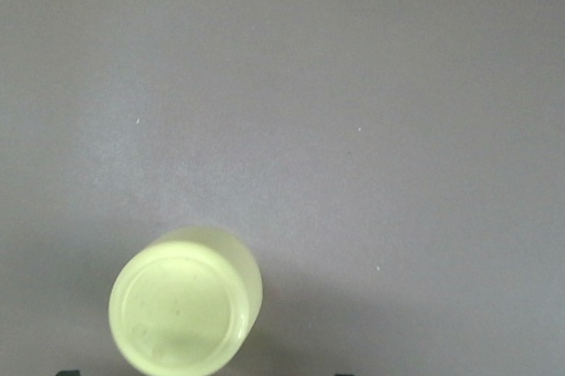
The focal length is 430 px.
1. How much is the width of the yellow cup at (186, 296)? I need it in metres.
Approx. 0.055 metres
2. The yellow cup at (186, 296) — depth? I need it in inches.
Approx. 6.6 inches
